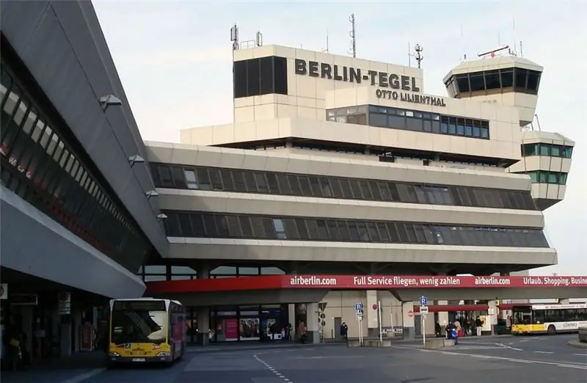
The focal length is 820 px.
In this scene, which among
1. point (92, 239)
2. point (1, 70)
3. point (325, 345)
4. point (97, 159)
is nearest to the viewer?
point (1, 70)

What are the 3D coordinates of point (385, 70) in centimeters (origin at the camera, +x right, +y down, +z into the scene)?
(776, -1017, 6919)

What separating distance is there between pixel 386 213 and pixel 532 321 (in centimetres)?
1706

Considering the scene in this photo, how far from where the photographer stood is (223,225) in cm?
5750

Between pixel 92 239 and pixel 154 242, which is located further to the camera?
pixel 154 242

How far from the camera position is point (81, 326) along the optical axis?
49531 mm

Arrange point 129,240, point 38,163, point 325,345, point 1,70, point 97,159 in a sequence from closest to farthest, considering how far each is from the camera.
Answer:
point 1,70, point 38,163, point 97,159, point 129,240, point 325,345

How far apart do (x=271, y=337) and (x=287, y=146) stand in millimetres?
15183

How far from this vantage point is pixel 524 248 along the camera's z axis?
69125 mm

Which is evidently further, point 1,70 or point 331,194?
point 331,194

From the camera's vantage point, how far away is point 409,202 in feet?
212

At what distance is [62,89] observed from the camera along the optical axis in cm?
2042

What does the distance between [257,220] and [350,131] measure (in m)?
11.4

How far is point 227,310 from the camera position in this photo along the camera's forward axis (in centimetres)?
6450

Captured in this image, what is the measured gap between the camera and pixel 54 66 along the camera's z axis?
18.8 metres

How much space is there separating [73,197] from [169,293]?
3081 cm

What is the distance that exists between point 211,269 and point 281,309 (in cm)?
754

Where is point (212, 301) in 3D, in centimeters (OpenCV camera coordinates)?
(-563, 761, 5700)

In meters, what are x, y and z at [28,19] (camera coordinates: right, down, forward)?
(-5.04, -3.28, 15.65)

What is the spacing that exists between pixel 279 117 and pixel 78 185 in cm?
3738

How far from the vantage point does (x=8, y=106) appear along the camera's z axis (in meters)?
17.4

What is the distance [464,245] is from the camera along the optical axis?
217ft

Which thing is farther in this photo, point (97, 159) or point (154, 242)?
point (154, 242)
